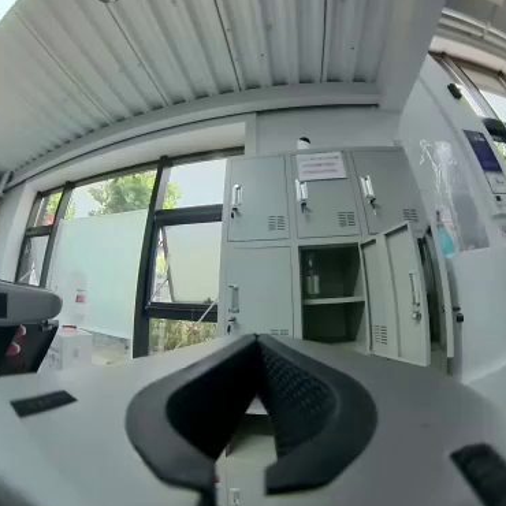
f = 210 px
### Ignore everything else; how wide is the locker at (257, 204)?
27.0cm

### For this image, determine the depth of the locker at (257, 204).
89.8cm

